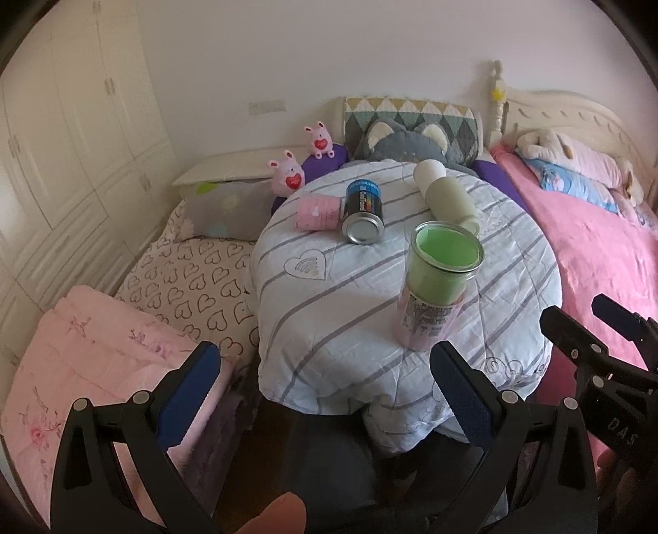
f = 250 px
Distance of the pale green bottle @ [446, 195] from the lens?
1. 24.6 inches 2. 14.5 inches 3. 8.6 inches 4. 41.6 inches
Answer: 2
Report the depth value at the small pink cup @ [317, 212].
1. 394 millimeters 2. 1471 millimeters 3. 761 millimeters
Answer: 1
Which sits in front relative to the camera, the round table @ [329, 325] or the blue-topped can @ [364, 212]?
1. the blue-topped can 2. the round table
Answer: 2
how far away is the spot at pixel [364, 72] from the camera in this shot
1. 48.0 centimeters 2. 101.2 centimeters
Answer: 2
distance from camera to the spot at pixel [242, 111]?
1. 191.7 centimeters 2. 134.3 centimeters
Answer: 2
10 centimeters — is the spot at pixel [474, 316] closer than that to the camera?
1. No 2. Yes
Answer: 1
